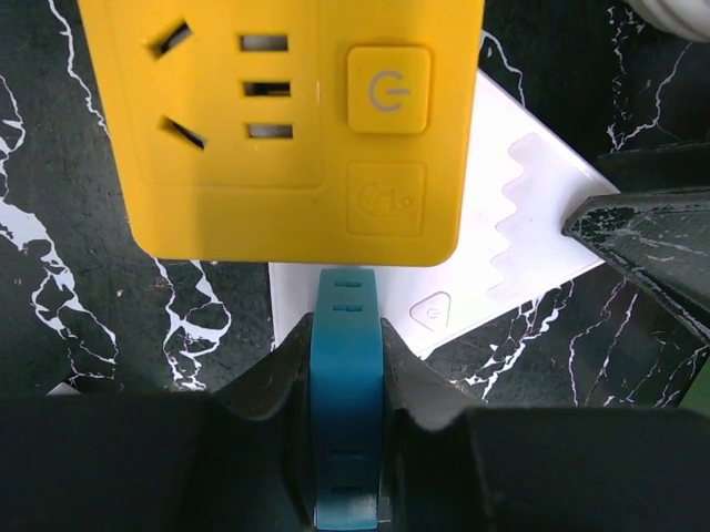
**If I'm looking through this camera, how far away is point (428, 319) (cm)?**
15.0 centimeters

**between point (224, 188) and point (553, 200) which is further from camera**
Point (553, 200)

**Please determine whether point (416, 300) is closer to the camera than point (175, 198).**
No

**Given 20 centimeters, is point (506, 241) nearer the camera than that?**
Yes

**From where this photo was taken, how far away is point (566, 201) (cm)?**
13.1 centimeters

